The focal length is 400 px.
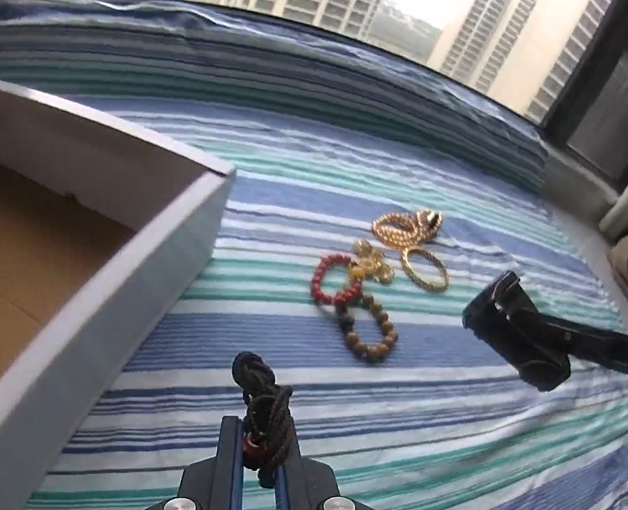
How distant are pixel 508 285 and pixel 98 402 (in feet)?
0.904

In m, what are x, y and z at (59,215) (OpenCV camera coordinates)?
(-0.240, -0.048, 0.333)

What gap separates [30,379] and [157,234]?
0.377ft

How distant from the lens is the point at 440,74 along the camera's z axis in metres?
0.844

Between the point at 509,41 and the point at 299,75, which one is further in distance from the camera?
the point at 509,41

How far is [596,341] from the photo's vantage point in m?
0.177

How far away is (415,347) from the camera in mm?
387

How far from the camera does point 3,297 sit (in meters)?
0.251

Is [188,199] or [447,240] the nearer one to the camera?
[188,199]

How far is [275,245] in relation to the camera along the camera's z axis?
1.358 feet

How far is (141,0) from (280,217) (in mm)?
492

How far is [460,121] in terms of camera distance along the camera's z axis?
77.4cm

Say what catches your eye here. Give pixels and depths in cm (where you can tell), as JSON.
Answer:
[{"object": "open box", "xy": [101, 311], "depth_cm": 18.5}, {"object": "dark cord pendant", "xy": [266, 409]}, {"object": "striped bedspread", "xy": [421, 454], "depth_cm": 30.2}]

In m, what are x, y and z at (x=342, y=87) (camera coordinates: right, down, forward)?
(0.058, -0.298, 0.673)

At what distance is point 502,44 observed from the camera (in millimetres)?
848

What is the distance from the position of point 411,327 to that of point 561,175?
0.895 metres

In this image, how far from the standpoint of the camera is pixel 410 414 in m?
0.327

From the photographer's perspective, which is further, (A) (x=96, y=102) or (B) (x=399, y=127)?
(B) (x=399, y=127)
